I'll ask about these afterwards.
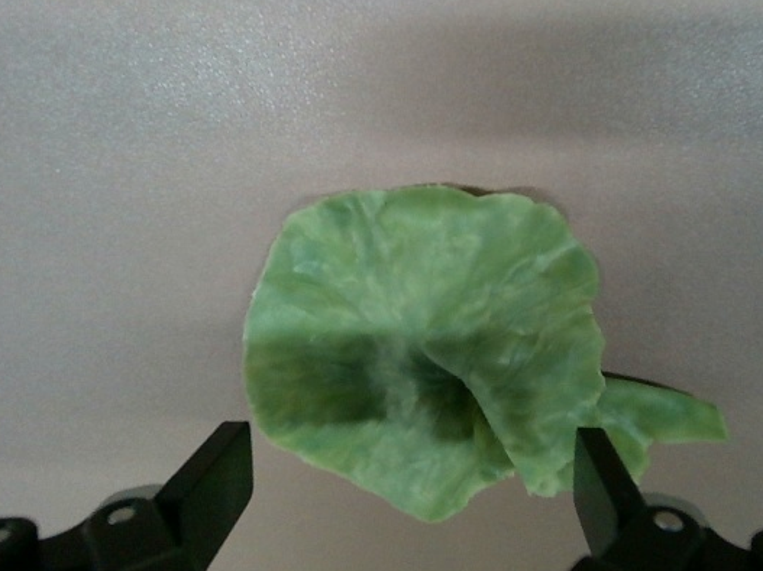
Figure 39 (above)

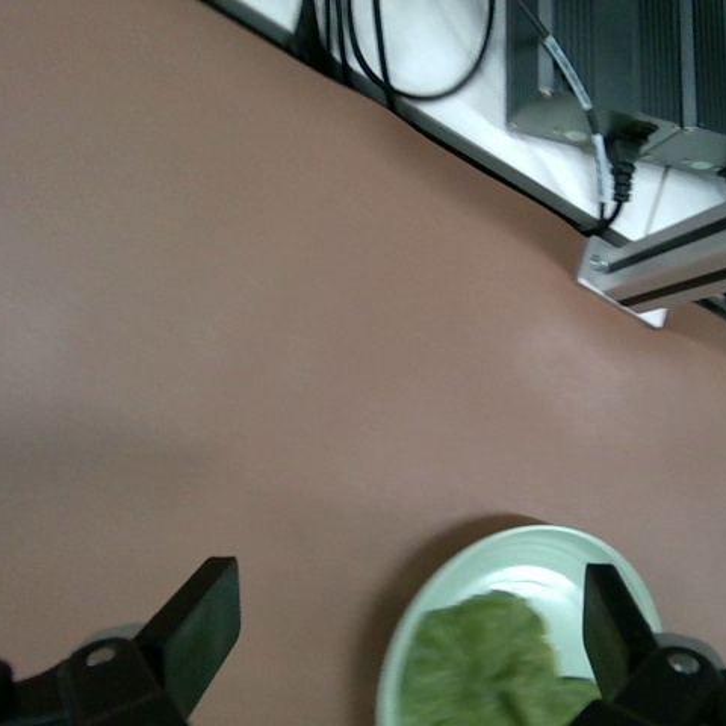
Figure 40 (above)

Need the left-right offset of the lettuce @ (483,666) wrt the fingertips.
Right by 3.1 centimetres.
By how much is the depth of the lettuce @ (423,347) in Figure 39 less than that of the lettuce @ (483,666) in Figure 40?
18.9 centimetres.
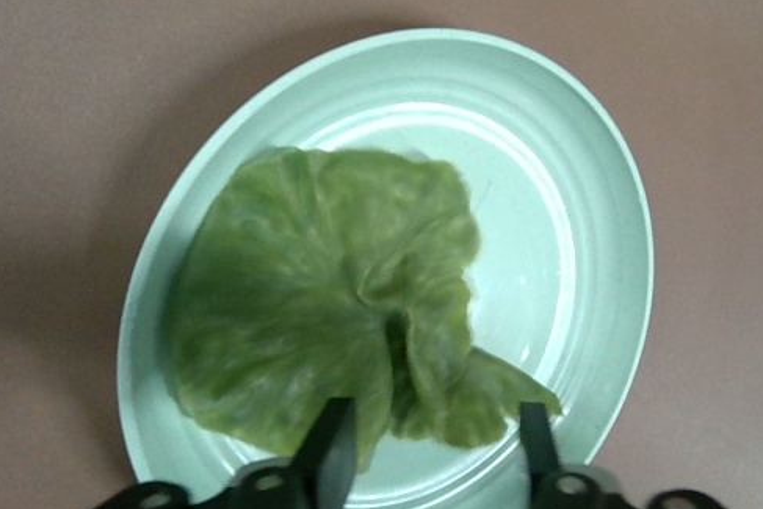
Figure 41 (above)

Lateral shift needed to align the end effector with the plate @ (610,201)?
Right by 6.5 centimetres.
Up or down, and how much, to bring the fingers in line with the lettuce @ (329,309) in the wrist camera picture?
Up by 3.1 centimetres.
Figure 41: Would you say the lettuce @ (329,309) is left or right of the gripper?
Left.
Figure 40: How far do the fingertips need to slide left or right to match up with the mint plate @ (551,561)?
Right by 7.7 centimetres.
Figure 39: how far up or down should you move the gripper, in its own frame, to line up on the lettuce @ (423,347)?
Up by 2.9 centimetres.
